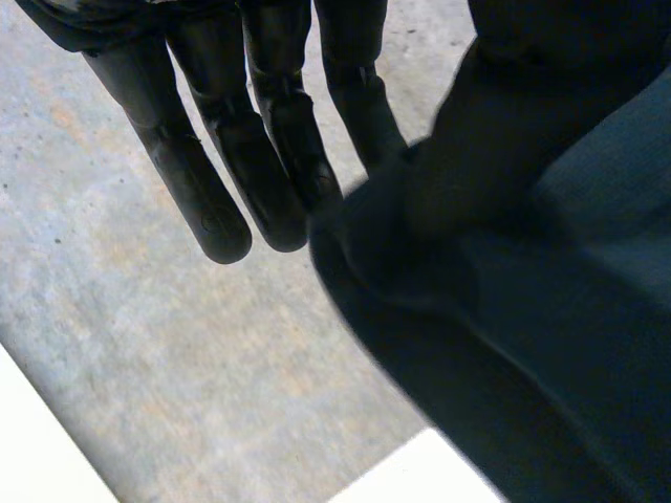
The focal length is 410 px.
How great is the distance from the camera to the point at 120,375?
511 mm

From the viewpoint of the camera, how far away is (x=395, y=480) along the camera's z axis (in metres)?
0.470

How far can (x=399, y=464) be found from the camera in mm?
493

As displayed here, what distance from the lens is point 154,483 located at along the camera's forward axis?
512 mm

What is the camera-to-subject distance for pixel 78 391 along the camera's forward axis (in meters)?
0.509

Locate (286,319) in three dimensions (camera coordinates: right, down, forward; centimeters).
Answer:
(-6.3, 8.1, 51.8)

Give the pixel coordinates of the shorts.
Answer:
(525, 292)

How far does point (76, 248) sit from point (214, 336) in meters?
0.204

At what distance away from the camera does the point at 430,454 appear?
0.474m

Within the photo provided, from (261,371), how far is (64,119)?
0.400 metres

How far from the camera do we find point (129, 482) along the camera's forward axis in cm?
51.1

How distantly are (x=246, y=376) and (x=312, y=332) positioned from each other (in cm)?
10.0

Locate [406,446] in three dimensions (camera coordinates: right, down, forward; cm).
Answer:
(8.8, 24.3, 51.7)

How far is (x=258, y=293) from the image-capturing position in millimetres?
517

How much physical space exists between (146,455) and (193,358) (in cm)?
13.5
